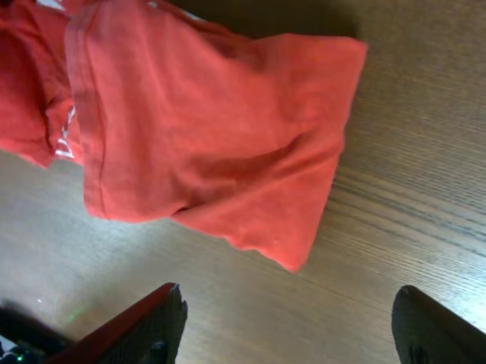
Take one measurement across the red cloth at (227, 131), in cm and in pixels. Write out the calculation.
Physical size ≈ 17.4 cm
Edge pixels: (73, 94), (337, 158)
Apparent size = √((337 − 73)² + (158 − 94)²) = 272 px
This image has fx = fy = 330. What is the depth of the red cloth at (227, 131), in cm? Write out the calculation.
Distance from the camera = focal length × physical size / apparent size = 330 × 17.4 / 272 = 21.1 cm
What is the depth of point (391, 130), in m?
0.214
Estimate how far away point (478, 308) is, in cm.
23.2
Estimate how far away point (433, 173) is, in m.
0.214
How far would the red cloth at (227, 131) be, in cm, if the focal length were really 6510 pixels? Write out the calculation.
Distance from the camera = focal length × physical size / apparent size = 6510 × 17.4 / 272 = 416.4 cm
